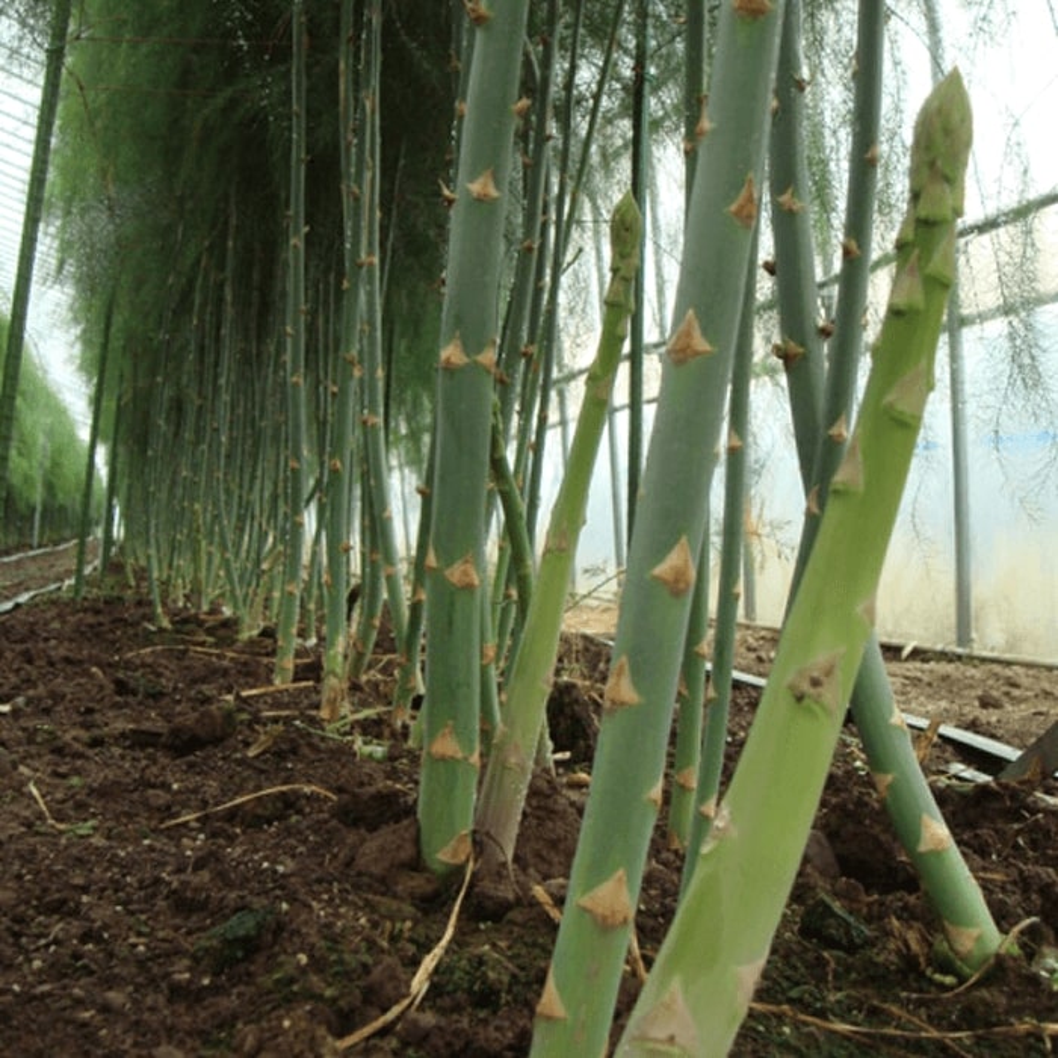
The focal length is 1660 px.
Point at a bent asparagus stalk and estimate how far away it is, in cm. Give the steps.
Pixel: (559, 561)
Endpoints: (487, 860), (632, 198)
Size in pixels = √((632 − 487)² + (860 − 198)²) = 678 px
Real size ≈ 23.2 cm
Distance from the camera = focal length × real size ÷ size in pixels = 1660 × 23.2 ÷ 678 = 56.8 cm
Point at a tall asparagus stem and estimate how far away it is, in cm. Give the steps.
Pixel: (661, 544)
Endpoints: (578, 1051), (759, 8)
Size in pixels = √((759 − 578)² + (1051 − 8)²) = 1059 px
Real size ≈ 26.6 cm
Distance from the camera = focal length × real size ÷ size in pixels = 1660 × 26.6 ÷ 1059 = 41.7 cm
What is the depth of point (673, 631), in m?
0.418
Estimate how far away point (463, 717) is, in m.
0.578
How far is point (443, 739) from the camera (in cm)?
57.8
